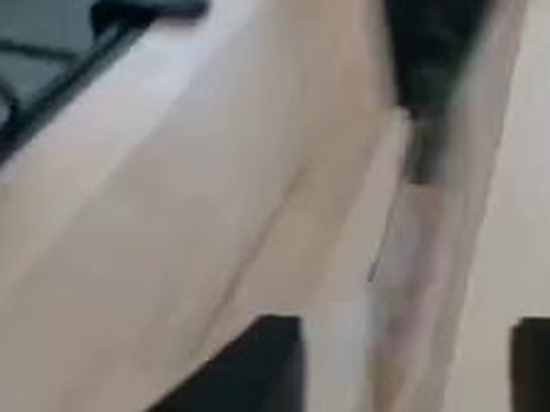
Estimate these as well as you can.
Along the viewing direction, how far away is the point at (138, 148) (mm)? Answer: 320 mm.
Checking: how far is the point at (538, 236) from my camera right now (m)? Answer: Maybe 0.269 m.
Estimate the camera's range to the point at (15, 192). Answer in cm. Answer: Around 30.0 cm.
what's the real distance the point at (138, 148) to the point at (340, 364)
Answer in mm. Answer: They're about 136 mm apart.
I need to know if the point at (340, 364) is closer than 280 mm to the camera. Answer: Yes
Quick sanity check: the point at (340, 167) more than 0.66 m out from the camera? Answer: No
